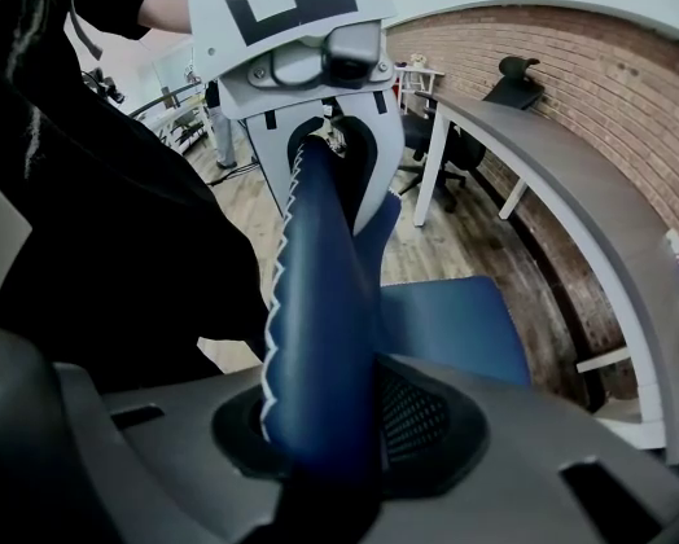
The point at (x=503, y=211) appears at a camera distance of 1045 mm.
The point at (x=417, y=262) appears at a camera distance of 988 mm.
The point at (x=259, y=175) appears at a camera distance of 1613 mm.
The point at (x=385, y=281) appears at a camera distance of 960 mm.
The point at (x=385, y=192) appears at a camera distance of 142 mm.
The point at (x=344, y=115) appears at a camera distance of 102 mm.
